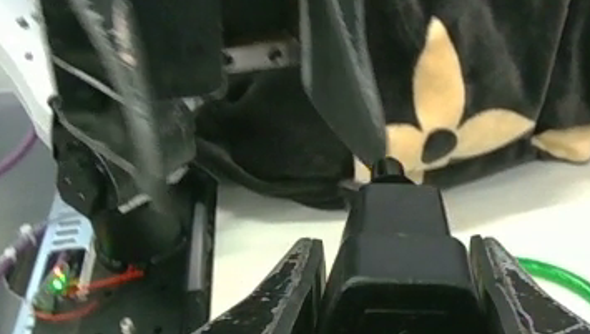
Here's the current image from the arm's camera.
### What distance separates point x=394, y=152 from the camera in centimeters?
53.4 cm.

### Of point x=113, y=185 and point x=196, y=270, which has the smaller depth?
Point x=113, y=185.

### Straight-line distance, point x=358, y=304 to point x=113, y=185 in centimeters?
39.9 cm.

### What distance is point x=258, y=24 from the camera at in centimeters?
29.3 cm.

### Is point x=314, y=65 nearer to the camera than point x=358, y=304, or the other way round?
Point x=358, y=304.

### How far is point x=276, y=321 from me, looking through this camera in centimeters?
9.9 cm.

